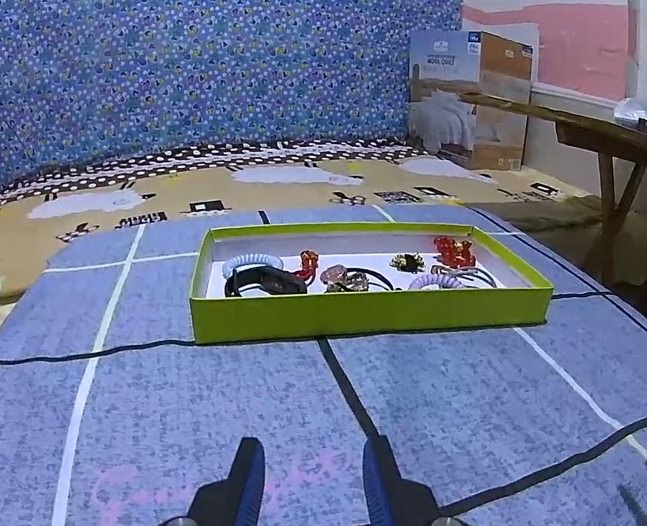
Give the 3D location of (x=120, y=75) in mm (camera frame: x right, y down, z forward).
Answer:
(-685, -689, 1222)

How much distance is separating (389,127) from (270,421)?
1.64 m

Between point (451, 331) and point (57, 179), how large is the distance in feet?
4.42

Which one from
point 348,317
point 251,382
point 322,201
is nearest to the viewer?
point 251,382

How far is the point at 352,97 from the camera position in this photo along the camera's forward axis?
61.70 inches

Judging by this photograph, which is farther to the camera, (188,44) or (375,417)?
(188,44)

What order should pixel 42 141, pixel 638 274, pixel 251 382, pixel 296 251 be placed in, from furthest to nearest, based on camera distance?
1. pixel 42 141
2. pixel 638 274
3. pixel 296 251
4. pixel 251 382

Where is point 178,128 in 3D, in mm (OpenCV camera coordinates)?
(-507, -501, 1380)

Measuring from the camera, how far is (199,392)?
0.22 m

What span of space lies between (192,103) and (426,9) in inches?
41.06

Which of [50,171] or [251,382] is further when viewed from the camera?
[50,171]

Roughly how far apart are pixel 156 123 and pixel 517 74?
4.270ft

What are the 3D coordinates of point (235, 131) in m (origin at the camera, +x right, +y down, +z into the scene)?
(-0.316, -0.497, 1.463)

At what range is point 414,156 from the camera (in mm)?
1478

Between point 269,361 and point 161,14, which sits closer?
point 269,361

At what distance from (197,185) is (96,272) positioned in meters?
0.68

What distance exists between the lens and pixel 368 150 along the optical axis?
154.0 cm

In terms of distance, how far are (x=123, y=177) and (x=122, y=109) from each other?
33.4cm

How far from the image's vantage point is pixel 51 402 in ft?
0.66

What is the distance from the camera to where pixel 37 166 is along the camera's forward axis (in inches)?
47.52

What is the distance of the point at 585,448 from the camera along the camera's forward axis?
0.18 m

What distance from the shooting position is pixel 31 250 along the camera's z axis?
60.3 cm

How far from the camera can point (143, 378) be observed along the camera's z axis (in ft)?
0.75
